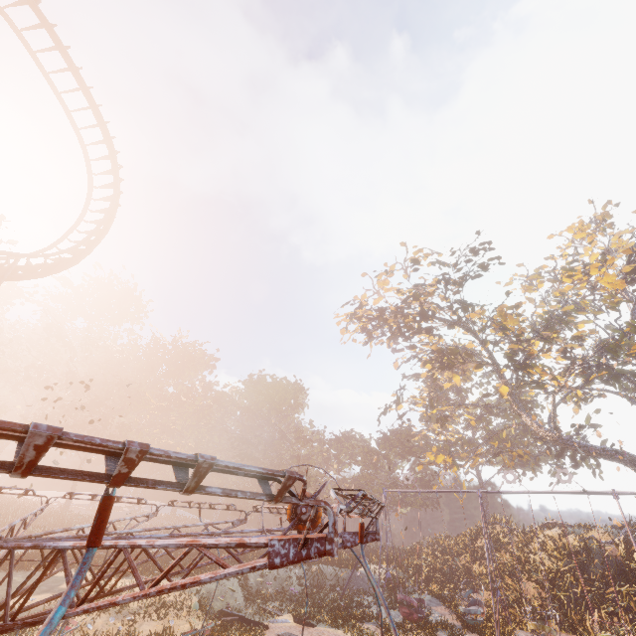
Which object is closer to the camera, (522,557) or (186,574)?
(186,574)

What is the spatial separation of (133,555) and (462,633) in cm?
2245

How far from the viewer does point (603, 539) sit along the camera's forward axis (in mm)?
21531

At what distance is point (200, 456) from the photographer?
1.39m

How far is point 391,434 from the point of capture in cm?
5734

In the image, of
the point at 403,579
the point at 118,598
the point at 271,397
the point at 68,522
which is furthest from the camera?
the point at 271,397

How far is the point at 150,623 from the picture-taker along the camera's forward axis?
12.1 m

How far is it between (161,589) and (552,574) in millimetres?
26467

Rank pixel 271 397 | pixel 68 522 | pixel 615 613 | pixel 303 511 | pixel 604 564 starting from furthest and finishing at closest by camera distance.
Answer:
pixel 271 397, pixel 68 522, pixel 604 564, pixel 615 613, pixel 303 511

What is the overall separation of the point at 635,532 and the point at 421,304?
21460 mm

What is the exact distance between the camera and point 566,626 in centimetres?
1645

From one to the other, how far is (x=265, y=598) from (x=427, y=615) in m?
9.46

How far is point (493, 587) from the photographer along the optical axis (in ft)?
72.2

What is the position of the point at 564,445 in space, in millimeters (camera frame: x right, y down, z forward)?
(19657, 10165, 25312)

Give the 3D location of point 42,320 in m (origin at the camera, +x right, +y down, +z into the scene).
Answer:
(-51.54, 0.46, 59.44)

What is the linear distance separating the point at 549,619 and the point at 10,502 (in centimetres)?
5833

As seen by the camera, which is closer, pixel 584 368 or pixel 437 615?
pixel 437 615

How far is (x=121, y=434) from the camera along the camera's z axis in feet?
171

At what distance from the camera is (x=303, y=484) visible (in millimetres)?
1777

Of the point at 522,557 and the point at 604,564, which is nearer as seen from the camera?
the point at 604,564

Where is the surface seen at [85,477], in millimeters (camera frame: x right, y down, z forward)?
(-867, 596, 1188)

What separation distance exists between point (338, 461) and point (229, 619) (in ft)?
178

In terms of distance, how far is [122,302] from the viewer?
6138cm
